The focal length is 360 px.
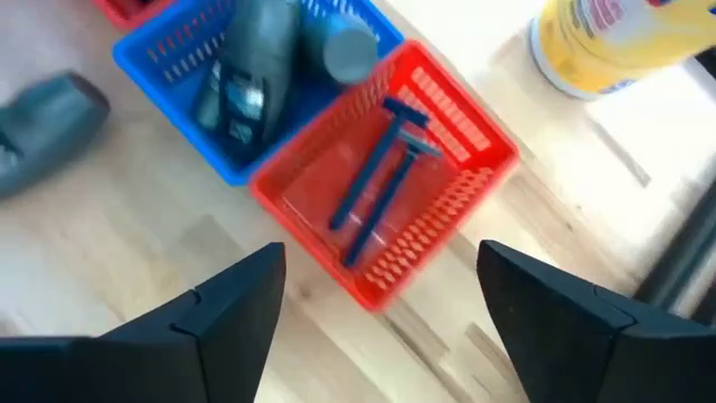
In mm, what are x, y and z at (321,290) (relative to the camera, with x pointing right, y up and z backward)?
(-27, -67, -274)

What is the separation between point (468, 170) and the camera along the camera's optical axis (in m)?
0.295

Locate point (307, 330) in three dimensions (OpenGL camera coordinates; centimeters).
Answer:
(-3.7, -9.6, -26.9)

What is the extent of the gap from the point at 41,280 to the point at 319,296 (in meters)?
0.188

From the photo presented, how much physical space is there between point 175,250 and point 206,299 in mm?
218

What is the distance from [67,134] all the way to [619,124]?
1.496ft

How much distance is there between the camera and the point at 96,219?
0.830 ft

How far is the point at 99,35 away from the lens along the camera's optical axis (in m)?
0.270

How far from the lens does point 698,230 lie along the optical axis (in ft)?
1.075

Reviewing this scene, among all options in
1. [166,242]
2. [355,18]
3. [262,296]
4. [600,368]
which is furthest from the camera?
[166,242]

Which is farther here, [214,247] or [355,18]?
[214,247]

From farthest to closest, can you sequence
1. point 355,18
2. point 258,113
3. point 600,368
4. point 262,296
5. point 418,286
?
point 418,286 > point 258,113 > point 355,18 > point 262,296 > point 600,368

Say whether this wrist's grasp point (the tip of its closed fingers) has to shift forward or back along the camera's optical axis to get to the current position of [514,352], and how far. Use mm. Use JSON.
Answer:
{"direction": "back", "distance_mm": 20}

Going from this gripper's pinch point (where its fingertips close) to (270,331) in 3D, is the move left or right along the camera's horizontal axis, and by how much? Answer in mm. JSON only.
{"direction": "left", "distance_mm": 33}

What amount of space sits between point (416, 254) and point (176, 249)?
0.561 ft

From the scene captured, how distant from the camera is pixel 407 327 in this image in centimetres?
28.2

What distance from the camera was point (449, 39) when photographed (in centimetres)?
32.6

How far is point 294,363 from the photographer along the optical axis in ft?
0.869

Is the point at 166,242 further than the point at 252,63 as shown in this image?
Yes

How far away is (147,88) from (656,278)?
1.406 feet

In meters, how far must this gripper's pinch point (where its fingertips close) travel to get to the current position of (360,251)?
0.167

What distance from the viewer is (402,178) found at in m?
0.289

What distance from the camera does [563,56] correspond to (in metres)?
0.309

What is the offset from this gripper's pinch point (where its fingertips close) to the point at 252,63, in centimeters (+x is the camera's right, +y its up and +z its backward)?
(-7.4, 10.2, -10.7)

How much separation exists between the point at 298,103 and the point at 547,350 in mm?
243

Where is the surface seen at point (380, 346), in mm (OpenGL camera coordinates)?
(18, -111, -277)

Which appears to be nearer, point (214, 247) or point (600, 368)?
point (600, 368)
